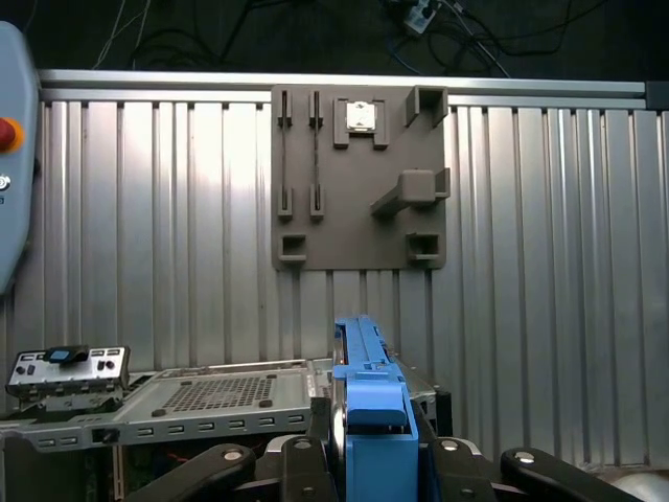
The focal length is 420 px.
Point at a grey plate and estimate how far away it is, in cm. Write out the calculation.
Position in the image: (361, 178)
Endpoints: (360, 86), (360, 269)
Size in pixels = 269 - 86 = 183 px
Real size: about 21.6 cm
Depth = focal length * real size / size in pixels = 420 * 21.6 / 183 = 49.6 cm
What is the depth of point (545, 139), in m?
0.521
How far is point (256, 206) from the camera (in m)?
0.484
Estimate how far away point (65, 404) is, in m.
0.339
